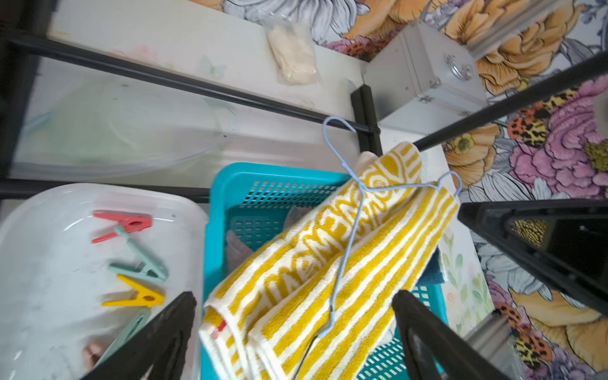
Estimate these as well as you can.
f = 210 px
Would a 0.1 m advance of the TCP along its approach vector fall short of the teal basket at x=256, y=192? yes
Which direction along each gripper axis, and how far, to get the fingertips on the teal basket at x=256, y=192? Using the gripper's own axes, the move from the fingertips to the teal basket at x=256, y=192 is 5.3 cm left, 4.5 cm down and 17.9 cm forward.
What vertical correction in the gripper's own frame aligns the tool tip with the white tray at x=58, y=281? The gripper's vertical error to the white tray at x=58, y=281, expressed in its own frame, is 9.2 cm down.
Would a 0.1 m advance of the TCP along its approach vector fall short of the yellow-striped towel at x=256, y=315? no
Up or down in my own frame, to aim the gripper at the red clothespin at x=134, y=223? In the tool frame, the vertical direction toward the red clothespin at x=134, y=223 is down.
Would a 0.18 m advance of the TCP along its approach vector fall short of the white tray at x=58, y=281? no
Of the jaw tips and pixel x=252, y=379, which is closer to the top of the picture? The jaw tips are closer to the top edge than pixel x=252, y=379.
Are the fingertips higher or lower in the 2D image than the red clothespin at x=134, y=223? The fingertips are lower in the 2D image.
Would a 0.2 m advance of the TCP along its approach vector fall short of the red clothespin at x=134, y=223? no
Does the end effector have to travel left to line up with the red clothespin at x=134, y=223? yes
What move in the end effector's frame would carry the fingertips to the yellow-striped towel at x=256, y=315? The gripper should go 3.7 cm left, 9.7 cm down and 5.9 cm forward.
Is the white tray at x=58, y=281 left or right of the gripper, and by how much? From here, 24.2 cm left.
